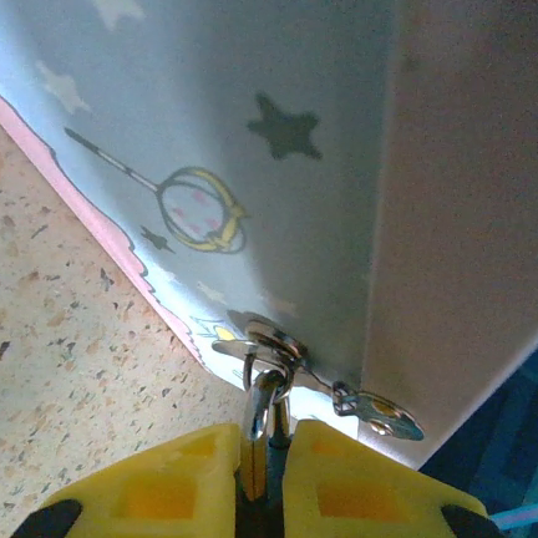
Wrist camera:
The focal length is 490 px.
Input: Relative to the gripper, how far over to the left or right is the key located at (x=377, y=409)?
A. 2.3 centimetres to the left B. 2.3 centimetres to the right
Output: B.
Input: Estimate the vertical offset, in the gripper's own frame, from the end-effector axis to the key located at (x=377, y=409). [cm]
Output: 0.7 centimetres up
